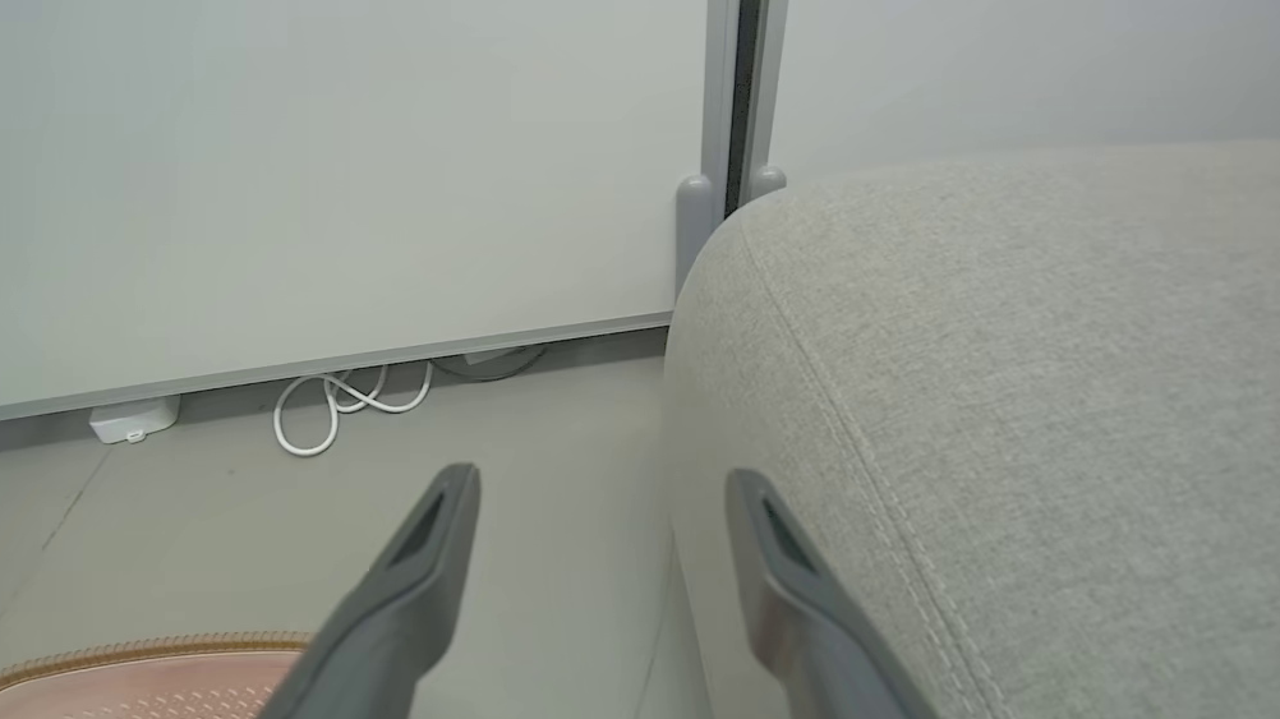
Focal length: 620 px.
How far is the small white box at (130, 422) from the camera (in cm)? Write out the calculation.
True size ≈ 9.9 cm
Endpoints: (93, 428), (177, 415)
Size in the image = sqrt((177 - 93)^2 + (428 - 415)^2) = 85 px
Depth = focal length * true size / size in the image = 620 * 9.9 / 85 = 72.2 cm
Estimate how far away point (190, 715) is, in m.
0.42
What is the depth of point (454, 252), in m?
0.68
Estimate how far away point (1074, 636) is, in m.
0.16
